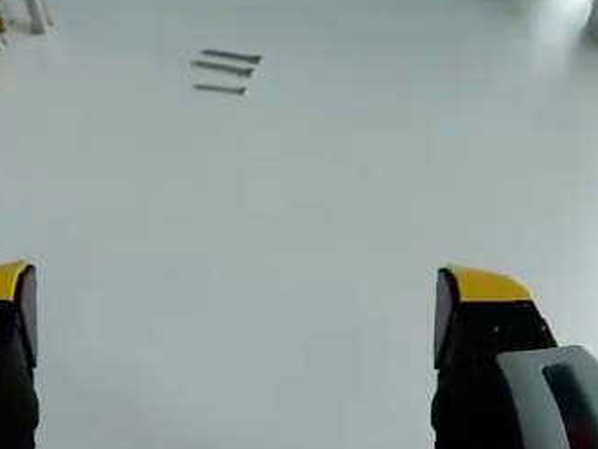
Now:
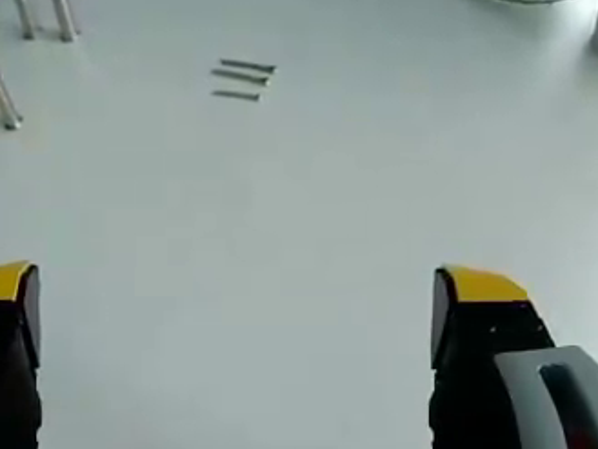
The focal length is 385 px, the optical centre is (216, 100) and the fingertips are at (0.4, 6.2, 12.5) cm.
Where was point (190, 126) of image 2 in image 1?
[172, 124]
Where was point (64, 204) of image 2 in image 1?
[42, 208]
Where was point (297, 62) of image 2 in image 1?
[283, 52]
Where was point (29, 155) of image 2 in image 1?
[5, 154]
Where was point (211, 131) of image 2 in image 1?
[196, 125]
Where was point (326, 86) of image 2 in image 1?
[316, 77]
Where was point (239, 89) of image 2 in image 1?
[223, 82]
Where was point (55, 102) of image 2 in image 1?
[33, 95]
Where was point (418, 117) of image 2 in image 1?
[416, 110]
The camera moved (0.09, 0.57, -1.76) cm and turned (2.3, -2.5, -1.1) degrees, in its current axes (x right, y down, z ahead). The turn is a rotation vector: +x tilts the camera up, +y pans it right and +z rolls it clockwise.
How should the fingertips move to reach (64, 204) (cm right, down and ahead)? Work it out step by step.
Match in image 1: (42, 208)
Lens distortion: too large to triangulate
Depth ≈ 24.3 cm
Right of the camera ≈ -10.5 cm
Down from the camera ≈ 7.2 cm
From the fingertips = (right, down, depth) - fingertips = (-10.5, 7.2, 24.3) - (0.4, 6.2, 12.5) = (-10.9, 1.0, 11.8) cm
Is that point where the fingertips would close? no
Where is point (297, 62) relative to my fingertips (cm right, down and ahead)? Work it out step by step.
Match in image 1: (283, 52)
Lens distortion: small
Without the rotation = (283, 52) rotated by (-2.3, 2.5, 1.1) degrees = (301, 69)
Shift in y = 69 - 62 = 7 px, too small to triangulate
Depth ≈ 35.8 cm
Right of the camera = (x - centre x) × depth / focal length = (297 - 216) × 35.8 / 385 = 7.5 cm
Down from the camera = (y - centre y) × depth / focal length = (62 - 100) × 35.8 / 385 = -3.5 cm
From the fingertips = (right, down, depth) - fingertips = (7.5, -3.5, 35.8) - (0.4, 6.2, 12.5) = (7.1, -9.7, 23.3) cm
Is that point where the fingertips would close? no
